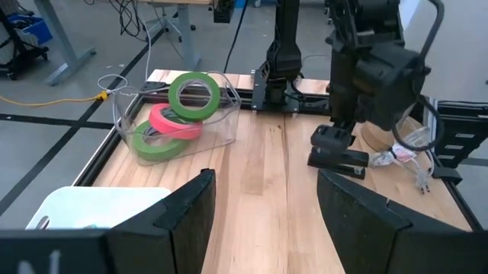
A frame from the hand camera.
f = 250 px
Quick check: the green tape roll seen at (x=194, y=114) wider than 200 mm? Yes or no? no
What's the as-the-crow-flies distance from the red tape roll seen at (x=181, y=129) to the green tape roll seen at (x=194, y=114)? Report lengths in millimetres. 53 mm
